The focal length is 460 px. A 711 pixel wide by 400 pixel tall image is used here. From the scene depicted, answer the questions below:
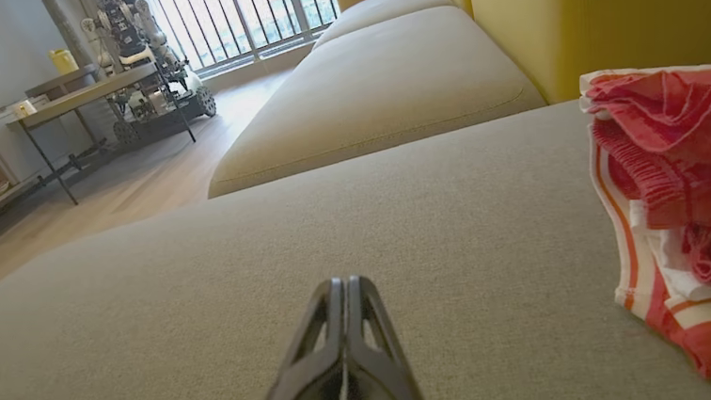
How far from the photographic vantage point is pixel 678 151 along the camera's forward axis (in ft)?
0.647

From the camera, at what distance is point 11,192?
87.39 inches

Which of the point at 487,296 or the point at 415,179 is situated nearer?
the point at 487,296

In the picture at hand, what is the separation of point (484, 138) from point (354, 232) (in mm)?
164

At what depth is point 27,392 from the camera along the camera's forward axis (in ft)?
1.038

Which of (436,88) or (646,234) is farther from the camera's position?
(436,88)

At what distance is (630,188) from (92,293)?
16.98 inches

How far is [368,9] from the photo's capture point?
6.458 feet

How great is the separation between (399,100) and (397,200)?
38.1 centimetres

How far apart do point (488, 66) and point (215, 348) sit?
2.038 feet

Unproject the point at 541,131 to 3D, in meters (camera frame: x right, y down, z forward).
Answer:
(0.158, -0.058, 0.406)

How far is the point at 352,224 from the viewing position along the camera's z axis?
361 millimetres

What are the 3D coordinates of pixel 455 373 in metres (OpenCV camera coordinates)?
(0.047, 0.081, 0.220)

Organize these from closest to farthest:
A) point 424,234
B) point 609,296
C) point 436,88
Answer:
1. point 609,296
2. point 424,234
3. point 436,88

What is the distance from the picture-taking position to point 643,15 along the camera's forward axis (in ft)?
1.751

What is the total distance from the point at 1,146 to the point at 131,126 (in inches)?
27.47

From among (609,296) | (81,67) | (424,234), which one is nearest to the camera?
(609,296)

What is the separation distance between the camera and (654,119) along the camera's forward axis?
0.717ft

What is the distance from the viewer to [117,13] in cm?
262.9

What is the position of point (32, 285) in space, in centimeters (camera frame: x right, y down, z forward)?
(-35.7, 9.5, 50.0)

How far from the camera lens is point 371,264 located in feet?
1.010

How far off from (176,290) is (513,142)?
11.90 inches
